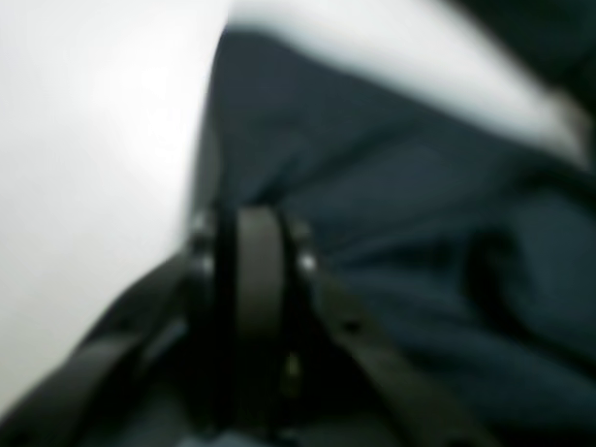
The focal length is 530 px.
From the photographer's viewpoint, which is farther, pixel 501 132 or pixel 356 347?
pixel 501 132

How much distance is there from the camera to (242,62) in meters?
0.180

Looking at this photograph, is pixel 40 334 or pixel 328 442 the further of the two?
pixel 40 334

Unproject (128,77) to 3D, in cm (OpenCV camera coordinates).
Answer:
(-5.4, -4.6, 16.6)

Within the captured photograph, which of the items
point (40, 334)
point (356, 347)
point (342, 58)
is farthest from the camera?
point (342, 58)

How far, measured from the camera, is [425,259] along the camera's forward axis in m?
0.174

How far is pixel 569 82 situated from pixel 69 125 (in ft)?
0.607

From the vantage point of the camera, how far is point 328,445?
88 mm

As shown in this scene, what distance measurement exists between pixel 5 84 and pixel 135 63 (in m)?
0.040

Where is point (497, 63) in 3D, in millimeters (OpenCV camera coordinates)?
(75, -60, 217)

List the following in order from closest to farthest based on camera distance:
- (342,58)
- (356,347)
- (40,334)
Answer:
(356,347) → (40,334) → (342,58)

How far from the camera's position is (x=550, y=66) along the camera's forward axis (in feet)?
0.724

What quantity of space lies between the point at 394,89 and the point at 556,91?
68 mm

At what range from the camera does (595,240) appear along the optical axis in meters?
0.197

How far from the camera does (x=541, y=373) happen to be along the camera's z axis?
167 millimetres

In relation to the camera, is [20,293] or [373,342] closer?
[373,342]

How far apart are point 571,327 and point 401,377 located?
0.127m

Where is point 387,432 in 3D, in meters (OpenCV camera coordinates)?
(0.011, 0.027, 0.066)

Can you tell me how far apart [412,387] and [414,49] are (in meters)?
0.162

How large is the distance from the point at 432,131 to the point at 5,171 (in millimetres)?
140

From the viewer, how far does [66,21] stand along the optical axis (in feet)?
0.544

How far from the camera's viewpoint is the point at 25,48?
0.158m

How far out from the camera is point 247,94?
17.5cm
